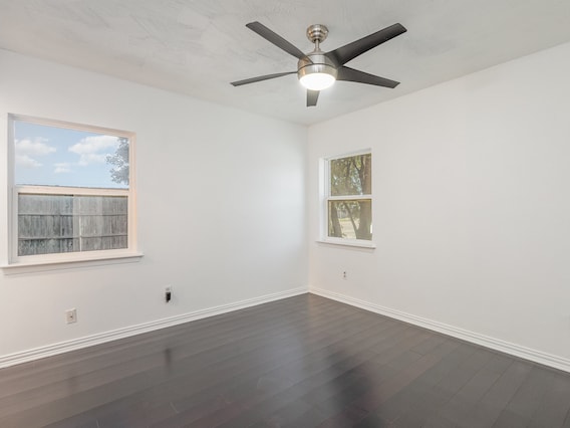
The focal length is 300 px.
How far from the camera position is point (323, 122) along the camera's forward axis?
14.4 feet

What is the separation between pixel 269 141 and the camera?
4212 millimetres

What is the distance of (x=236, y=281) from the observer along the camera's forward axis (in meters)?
3.88

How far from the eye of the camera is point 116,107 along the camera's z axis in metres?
3.05

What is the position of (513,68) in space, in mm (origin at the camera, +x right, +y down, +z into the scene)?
(1986, -1259, 2554)

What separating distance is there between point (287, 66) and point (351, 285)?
2.76 m

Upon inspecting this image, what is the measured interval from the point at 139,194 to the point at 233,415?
228 cm

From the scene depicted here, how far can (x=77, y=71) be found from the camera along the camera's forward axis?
285 centimetres

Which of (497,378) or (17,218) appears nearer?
(497,378)

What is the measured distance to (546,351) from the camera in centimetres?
240

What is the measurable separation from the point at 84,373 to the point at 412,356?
8.73ft

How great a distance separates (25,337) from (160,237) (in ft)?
4.36

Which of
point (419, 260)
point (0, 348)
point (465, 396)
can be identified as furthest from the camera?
point (419, 260)

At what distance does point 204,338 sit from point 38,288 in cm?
148

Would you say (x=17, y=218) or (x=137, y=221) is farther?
(x=137, y=221)

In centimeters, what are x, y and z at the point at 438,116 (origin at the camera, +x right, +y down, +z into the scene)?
(160, -102, 310)

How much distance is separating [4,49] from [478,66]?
13.2ft

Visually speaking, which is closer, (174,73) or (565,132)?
(565,132)

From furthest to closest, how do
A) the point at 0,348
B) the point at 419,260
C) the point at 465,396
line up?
the point at 419,260
the point at 0,348
the point at 465,396

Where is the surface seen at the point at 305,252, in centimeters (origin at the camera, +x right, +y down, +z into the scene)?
(32, 59, 465)

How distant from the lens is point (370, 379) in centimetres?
224

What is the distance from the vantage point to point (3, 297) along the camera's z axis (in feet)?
8.41

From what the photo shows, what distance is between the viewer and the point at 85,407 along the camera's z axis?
1996mm
